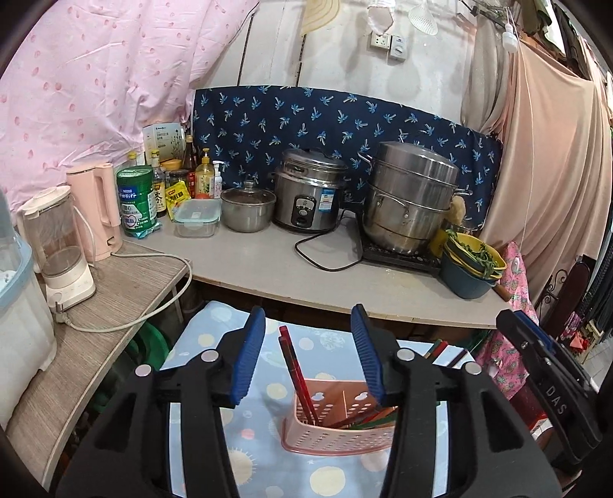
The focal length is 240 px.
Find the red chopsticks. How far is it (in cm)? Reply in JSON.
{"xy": [297, 377], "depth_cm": 21.0}
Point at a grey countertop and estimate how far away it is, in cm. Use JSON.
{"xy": [345, 284], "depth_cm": 59.7}
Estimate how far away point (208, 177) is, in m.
0.841
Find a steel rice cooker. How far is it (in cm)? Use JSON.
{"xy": [307, 192], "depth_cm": 72.0}
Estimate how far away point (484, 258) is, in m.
0.538
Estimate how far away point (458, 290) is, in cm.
61.7
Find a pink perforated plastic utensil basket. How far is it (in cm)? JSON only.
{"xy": [341, 433], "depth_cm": 19.2}
